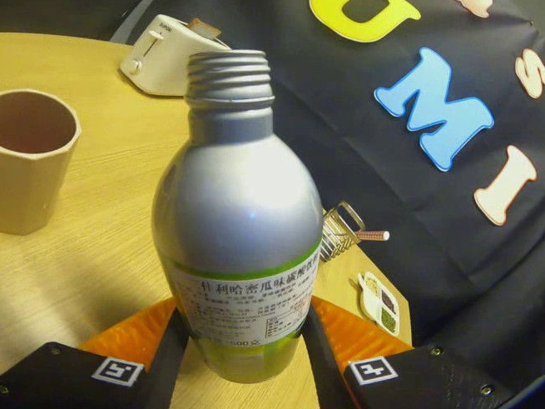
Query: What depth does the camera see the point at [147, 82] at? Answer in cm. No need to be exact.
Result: 43
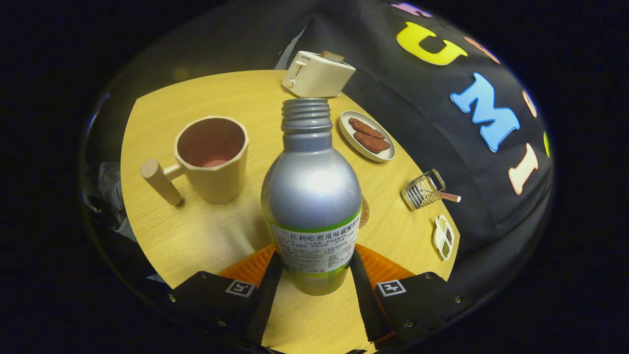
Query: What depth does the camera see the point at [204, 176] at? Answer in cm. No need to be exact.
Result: 13
